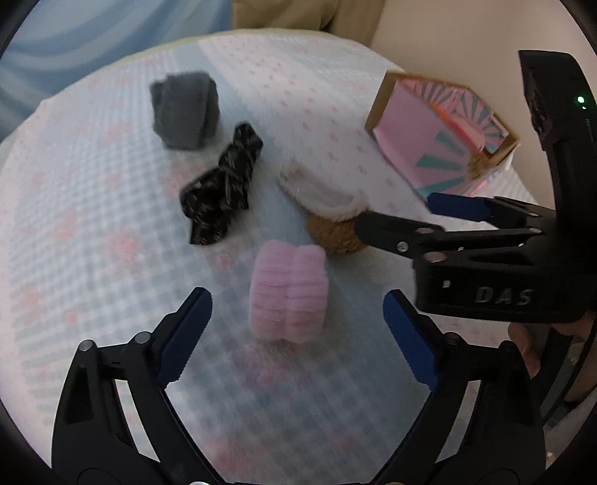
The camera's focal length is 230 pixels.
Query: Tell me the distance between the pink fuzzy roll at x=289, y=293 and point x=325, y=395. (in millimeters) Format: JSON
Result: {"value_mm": 75}
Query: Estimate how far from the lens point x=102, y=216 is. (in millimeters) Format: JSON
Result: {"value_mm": 153}
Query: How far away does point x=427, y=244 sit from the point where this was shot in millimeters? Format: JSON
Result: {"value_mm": 92}
